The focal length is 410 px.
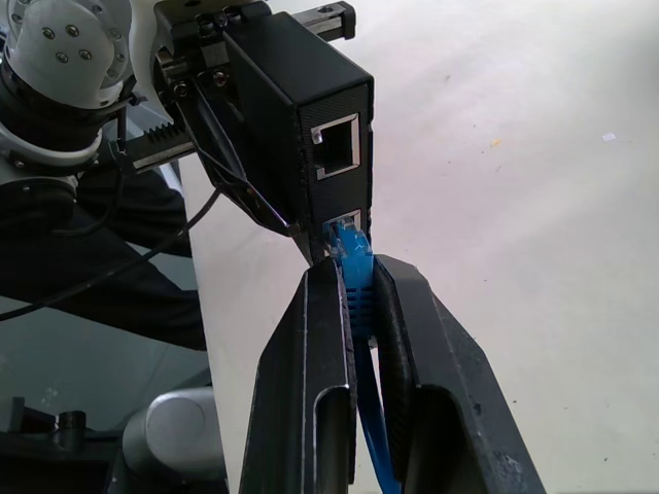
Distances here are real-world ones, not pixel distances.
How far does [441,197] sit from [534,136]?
0.069 meters

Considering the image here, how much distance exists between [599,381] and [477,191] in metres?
0.123

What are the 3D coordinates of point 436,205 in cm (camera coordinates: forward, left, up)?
(26.4, -7.3, 2.7)

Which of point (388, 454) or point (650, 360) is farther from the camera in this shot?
point (650, 360)

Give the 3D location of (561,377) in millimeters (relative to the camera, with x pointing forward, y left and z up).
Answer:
(181, -107, -59)

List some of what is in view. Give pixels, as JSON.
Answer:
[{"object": "blue Ethernet cable", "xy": [356, 298]}]

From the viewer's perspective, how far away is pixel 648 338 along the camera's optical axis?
6.82 inches

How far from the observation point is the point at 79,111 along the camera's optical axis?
20.1 cm

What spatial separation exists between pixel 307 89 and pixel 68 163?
19.0 cm

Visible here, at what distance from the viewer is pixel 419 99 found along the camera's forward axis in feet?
1.063

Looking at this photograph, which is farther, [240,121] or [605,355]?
[605,355]

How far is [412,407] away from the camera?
0.061 metres

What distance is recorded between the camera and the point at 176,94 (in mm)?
140

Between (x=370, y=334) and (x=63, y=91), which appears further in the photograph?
(x=63, y=91)

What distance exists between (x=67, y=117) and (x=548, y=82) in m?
0.293

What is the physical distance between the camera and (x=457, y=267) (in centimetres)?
23.3

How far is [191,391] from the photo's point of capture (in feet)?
1.356

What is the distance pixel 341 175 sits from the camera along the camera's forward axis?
101 millimetres
